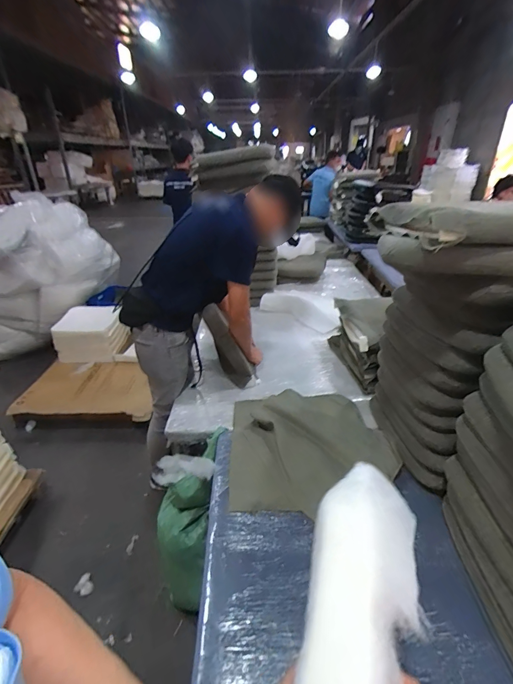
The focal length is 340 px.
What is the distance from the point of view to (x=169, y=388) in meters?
1.347

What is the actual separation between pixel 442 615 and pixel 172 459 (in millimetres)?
910

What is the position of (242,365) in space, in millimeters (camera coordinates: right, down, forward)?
(-58, 96, 1406)

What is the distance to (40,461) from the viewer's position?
1.946m

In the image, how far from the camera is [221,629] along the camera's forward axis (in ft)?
2.267

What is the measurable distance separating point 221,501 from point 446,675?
572 mm

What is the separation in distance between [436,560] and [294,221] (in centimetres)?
119.7

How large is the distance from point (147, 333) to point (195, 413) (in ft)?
1.162

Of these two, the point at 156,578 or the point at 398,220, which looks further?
the point at 156,578

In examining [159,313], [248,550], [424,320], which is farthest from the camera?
[159,313]

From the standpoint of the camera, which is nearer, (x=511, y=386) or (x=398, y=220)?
(x=511, y=386)

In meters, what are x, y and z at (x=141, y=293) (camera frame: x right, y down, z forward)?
(-0.440, -0.186, 1.300)

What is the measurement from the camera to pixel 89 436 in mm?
2065

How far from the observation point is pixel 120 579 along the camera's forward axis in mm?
1335

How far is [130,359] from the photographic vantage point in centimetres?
262.2

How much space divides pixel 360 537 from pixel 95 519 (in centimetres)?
156.1

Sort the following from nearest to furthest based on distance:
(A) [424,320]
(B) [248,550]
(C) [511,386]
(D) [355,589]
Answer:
(D) [355,589] → (C) [511,386] → (B) [248,550] → (A) [424,320]

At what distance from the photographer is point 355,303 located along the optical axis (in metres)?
1.635

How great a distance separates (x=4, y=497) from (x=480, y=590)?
1.815m

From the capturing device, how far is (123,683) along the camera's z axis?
29.2cm

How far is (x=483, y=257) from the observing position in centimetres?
65.9

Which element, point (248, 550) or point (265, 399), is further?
point (265, 399)

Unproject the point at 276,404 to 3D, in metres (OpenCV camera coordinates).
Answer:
(0.074, 0.234, 1.272)
